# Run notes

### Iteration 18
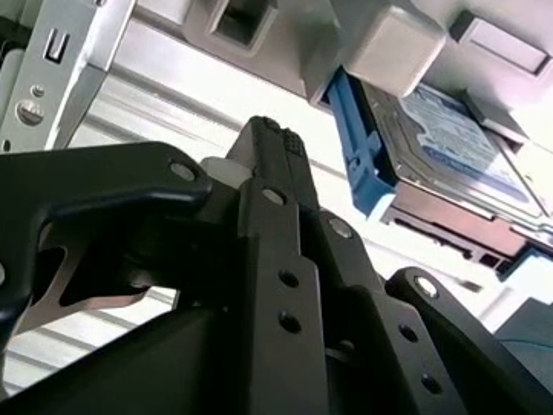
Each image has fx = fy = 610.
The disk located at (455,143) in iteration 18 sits 30.3 cm from the camera.

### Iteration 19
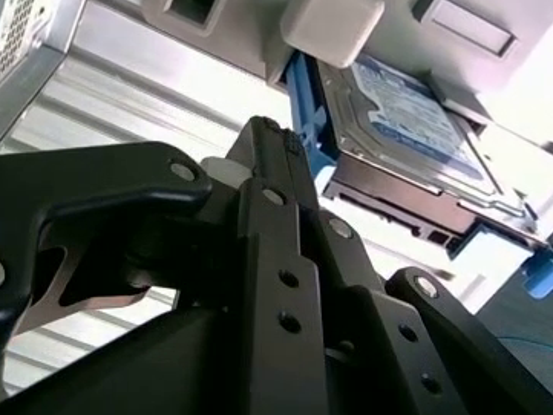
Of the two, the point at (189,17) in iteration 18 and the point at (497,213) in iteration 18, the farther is the point at (189,17) in iteration 18.
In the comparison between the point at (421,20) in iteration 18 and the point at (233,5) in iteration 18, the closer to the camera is the point at (421,20) in iteration 18.

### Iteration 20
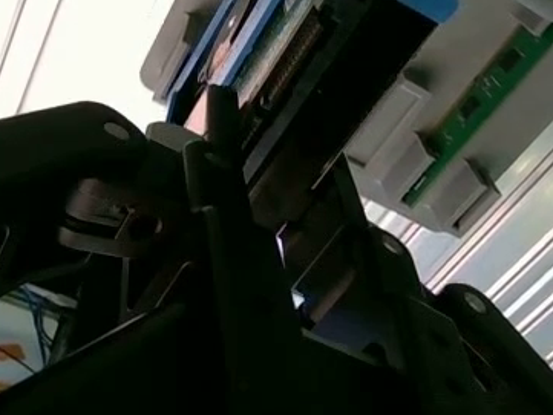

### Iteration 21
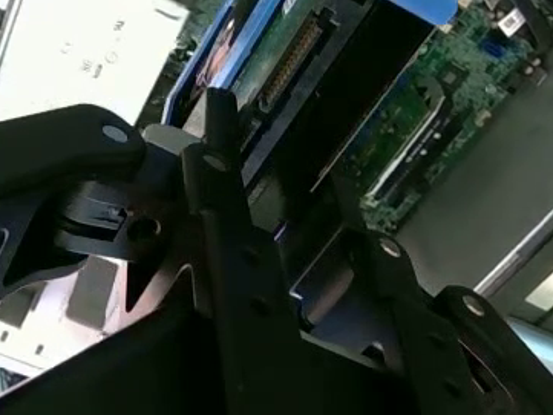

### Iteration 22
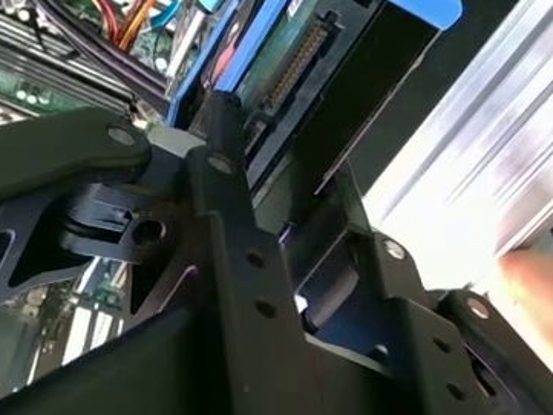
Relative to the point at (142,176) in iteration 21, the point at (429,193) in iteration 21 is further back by 41.3 cm.

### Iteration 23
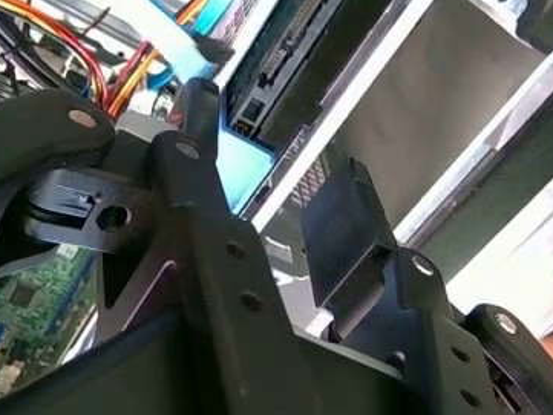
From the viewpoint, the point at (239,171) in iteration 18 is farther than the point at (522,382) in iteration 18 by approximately 3.2 cm.
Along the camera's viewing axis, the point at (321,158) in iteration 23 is 33.3 cm out.
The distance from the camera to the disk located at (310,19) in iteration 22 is 13.4 cm.
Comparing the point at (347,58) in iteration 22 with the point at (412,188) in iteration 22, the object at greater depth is the point at (412,188) in iteration 22.
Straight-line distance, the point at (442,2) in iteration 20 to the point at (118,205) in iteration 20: 7.3 cm.
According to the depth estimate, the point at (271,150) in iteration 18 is 14.6 cm from the camera.
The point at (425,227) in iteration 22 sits 52.4 cm from the camera.
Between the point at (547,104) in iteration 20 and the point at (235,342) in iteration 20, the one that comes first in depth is the point at (235,342) in iteration 20.
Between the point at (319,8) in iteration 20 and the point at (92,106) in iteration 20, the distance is 5.6 cm.
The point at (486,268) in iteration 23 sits 44.5 cm from the camera.
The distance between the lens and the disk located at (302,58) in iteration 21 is 13.3 cm.
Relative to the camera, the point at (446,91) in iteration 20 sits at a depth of 31.8 cm.
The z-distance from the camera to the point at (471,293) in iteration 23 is 45.6 cm.
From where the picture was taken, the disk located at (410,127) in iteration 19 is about 28.5 cm away.
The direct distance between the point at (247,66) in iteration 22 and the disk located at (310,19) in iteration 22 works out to 2.2 cm.
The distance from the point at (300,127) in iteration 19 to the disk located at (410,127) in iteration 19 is 5.5 cm.
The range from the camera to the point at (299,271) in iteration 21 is 13.6 cm.
